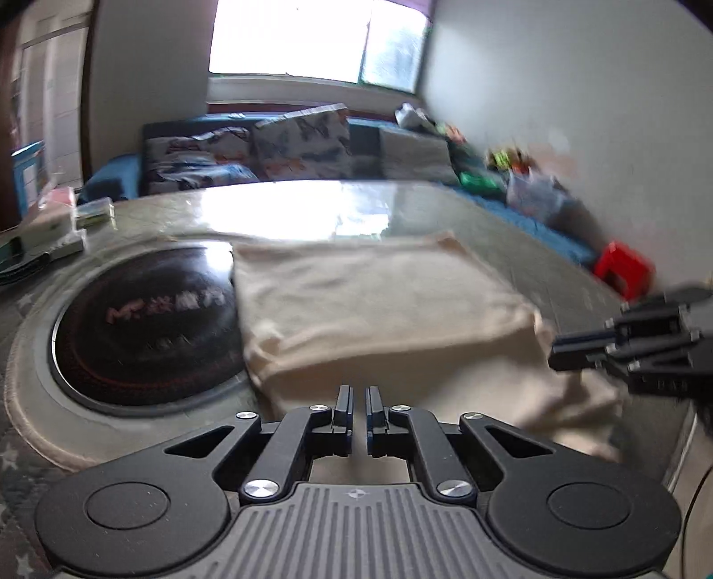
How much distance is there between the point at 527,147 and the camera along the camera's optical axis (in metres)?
1.94

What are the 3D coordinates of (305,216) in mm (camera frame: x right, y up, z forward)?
(-73, 139, 452)

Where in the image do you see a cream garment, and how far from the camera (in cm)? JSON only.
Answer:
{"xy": [379, 302], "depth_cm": 29.5}

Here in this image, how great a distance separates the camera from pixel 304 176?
5.917 feet

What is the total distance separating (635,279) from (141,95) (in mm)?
2867

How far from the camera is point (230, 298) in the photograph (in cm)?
27.5

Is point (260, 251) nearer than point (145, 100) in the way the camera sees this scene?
Yes

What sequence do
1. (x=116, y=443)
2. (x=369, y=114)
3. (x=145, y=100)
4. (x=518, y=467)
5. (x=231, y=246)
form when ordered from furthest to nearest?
(x=369, y=114), (x=145, y=100), (x=231, y=246), (x=116, y=443), (x=518, y=467)

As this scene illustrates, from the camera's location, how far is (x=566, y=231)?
180.9cm

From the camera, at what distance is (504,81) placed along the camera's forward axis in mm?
1889

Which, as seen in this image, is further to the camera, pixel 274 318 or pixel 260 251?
pixel 260 251

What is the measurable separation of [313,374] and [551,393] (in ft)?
0.57

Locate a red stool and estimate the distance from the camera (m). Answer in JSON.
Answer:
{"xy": [624, 267], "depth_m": 1.267}

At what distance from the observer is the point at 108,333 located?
0.699 feet

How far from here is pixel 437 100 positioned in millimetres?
2555

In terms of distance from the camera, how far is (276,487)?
0.06 meters

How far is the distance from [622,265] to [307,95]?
2.57m

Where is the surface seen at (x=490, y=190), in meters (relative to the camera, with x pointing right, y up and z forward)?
(0.902, 0.840, 2.004)

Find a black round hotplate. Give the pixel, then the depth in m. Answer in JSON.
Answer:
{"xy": [147, 320], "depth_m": 0.234}

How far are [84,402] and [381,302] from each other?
0.26m
